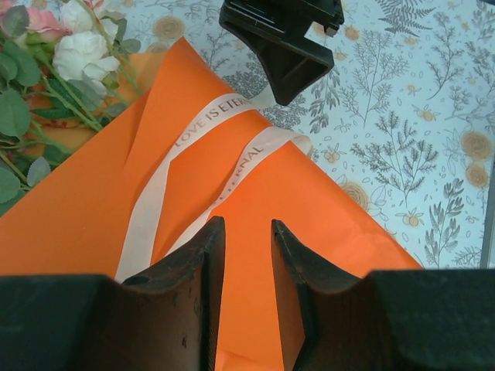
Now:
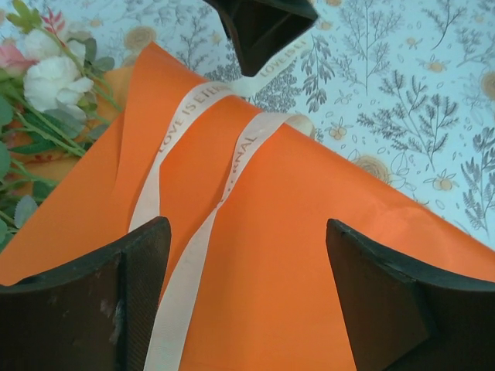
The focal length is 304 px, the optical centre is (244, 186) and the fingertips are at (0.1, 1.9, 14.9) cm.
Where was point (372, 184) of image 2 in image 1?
[352, 208]
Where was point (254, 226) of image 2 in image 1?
[244, 226]
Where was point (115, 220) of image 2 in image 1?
[122, 197]
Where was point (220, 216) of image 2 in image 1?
[216, 212]
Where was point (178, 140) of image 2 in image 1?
[196, 140]
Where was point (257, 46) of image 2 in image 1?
[286, 80]
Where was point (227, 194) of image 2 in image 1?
[227, 193]
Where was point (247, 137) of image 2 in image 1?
[255, 147]
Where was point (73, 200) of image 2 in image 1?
[84, 171]
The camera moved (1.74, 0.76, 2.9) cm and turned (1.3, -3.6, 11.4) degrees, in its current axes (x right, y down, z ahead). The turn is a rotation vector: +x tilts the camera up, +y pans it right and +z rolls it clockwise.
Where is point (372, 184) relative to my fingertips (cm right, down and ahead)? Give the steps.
Match in image 1: (352, 208)
Lens distortion: small
Corrected for the turn = (352, 208) rotated by (-1.3, 3.6, -11.4) degrees = (377, 191)
Shift in y = 191 − 184 = 7 px, too small to triangulate
Depth ≈ 25.1 cm
Right of the camera = (x − centre x) × depth ÷ focal length = (372 − 244) × 25.1 ÷ 304 = 10.6 cm
Down from the camera = (y − centre y) × depth ÷ focal length = (184 − 186) × 25.1 ÷ 304 = -0.2 cm
From the fingertips = (right, down, depth) − fingertips = (10.6, -0.2, 25.1) − (0.1, 1.9, 14.9) = (10.5, -2.1, 10.2) cm
Between the fingers? no
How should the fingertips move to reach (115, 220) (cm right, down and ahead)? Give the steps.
Match in image 1: (122, 197)
Lens distortion: small
Corrected for the turn = (122, 197) rotated by (-1.3, 3.6, -11.4) degrees = (148, 225)
Shift in x = 148 − 115 = 33 px
Pixels from centre = 148 − 244 = -96 px
Depth = (focal length × move right − pixels from centre × move ahead) ÷ shift = (304 × 1.74 − (-96) × 2.9) ÷ 33 = (528.96 − (-278.4)) ÷ 33 = 807.36 ÷ 33 = 24.5 cm
Right of the camera = (x − centre x) × depth ÷ focal length = (115 − 244) × 24.5 ÷ 304 = -10.4 cm
Down from the camera = (y − centre y) × depth ÷ focal length = (220 − 186) × 24.5 ÷ 304 = 2.7 cm
From the fingertips = (right, down, depth) − fingertips = (-10.4, 2.7, 24.5) − (0.1, 1.9, 14.9) = (-10.5, 0.8, 9.6) cm
Between the fingers? no
